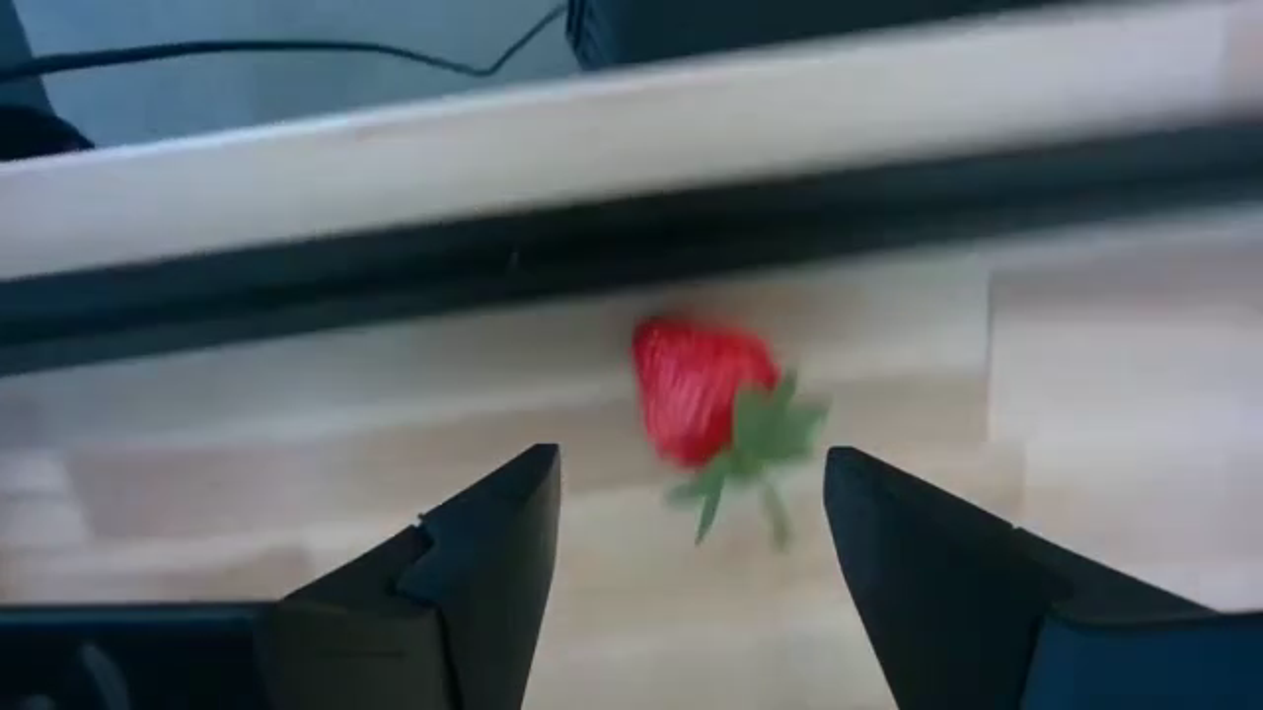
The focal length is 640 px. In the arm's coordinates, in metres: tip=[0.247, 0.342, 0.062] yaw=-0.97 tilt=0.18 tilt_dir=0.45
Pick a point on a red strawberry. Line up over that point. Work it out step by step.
Red strawberry: pixel (725, 425)
Spot straight below the gripper: (670, 393)
Offset right in the picture ≈ 0.015 m
Offset up in the picture ≈ -0.009 m
Picture right, in the arm's axes = (cos(yaw), sin(yaw)) = (cos(-0.97), sin(-0.97)) = (0.565, -0.825)
Picture up, in the arm's axes = (-sin(yaw), cos(yaw)) = (0.825, 0.565)
Move = offset right × picture right + offset up × picture up = 0.015 × (0.565, -0.825) + (-0.009) × (0.825, 0.565) = (0.001, -0.017) m
Goal = tip + move = (0.247, 0.342) + (0.001, -0.017) = (0.248, 0.325) m
Length of the move = √(0.001² + (-0.017)²) = 0.017 m
Lined up to begin with (within 0.02 m)? 0.017 < 0.02, so yes
